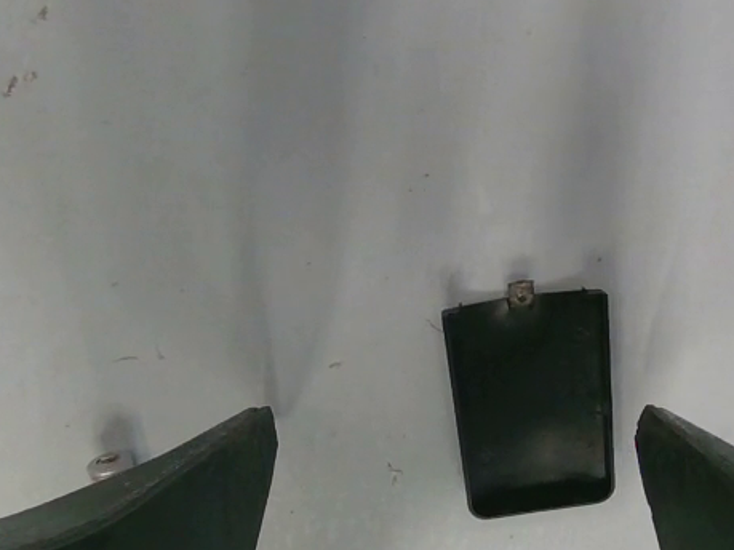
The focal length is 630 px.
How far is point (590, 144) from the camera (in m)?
0.14
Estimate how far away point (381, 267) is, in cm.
14.4
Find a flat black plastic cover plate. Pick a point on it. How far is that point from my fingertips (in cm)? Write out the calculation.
Where the fingertips would meet: at (454, 420), depth ≈ 14.9 cm
Flat black plastic cover plate: at (533, 410), depth ≈ 15.8 cm
Forward = object depth − fingertip depth = 15.8 − 14.9 = 0.9 cm
Right of the fingertips ≈ 2.0 cm
Down from the fingertips ≈ -0.2 cm
Straight-line distance = √(forward² + right² + down²) = √(0.9² + 2.0² + (-0.2)²) = 2.2 cm
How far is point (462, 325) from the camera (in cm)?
14.9
